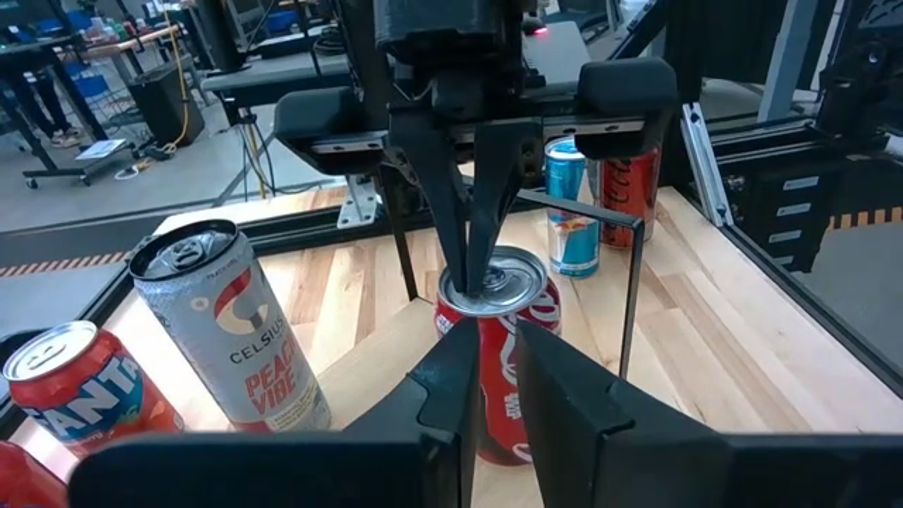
Which word wrongly describes where the blue can located at x=572, y=171 is relative to the tall can located at x=202, y=284, right or left?
Answer: left
Which direction, right or left as seen in the image, should the blue can located at x=572, y=171 be nudged to get it farther from the tall can located at x=202, y=284?
Answer: right
If you spun the picture half a turn, which of the blue can located at x=572, y=171 or the cola can located at x=518, y=297 would sit higher in the frame?
Answer: the cola can
To avoid crossing, the arm entering from the image's left edge should take which object, the red can located at x=82, y=388 or the cola can located at x=518, y=297?
Answer: the red can
Reading the objects left to right like words in a sentence, does the red can located at x=82, y=388 come before or after the cola can located at x=518, y=297?
Answer: before
